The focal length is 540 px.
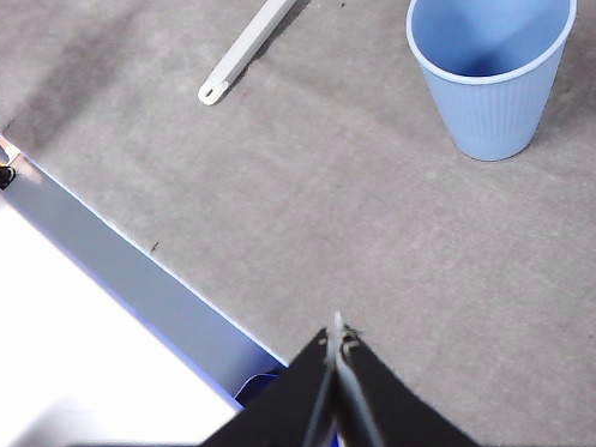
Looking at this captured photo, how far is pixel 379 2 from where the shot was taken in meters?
0.43

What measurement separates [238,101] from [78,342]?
0.759 feet

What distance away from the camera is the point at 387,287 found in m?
0.35

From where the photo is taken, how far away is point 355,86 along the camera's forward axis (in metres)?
0.41

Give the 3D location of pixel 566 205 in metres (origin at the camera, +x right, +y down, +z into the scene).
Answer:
(0.166, -0.011, 0.325)

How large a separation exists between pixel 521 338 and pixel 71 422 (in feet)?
1.06

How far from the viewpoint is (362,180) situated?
15.03 inches

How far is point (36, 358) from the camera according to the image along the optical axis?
44.5 centimetres

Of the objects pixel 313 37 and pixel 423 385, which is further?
pixel 313 37

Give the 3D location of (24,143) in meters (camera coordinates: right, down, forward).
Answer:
(-0.246, -0.072, 0.513)

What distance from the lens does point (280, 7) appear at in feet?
1.48

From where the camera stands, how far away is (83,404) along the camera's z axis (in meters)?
0.42

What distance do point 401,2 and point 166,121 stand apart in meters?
0.21

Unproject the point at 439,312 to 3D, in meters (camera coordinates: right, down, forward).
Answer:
(0.088, 0.055, 0.329)

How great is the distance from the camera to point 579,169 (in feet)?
1.08

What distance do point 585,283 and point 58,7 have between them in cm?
55.0

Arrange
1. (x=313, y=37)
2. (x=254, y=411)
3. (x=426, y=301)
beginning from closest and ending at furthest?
1. (x=254, y=411)
2. (x=426, y=301)
3. (x=313, y=37)

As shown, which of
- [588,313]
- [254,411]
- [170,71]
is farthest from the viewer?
[170,71]

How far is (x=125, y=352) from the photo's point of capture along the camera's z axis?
430 millimetres

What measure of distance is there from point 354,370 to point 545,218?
266 mm

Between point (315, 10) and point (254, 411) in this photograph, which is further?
point (315, 10)

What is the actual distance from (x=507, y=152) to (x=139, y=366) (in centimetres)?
31.0

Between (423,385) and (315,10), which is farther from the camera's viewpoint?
(315,10)
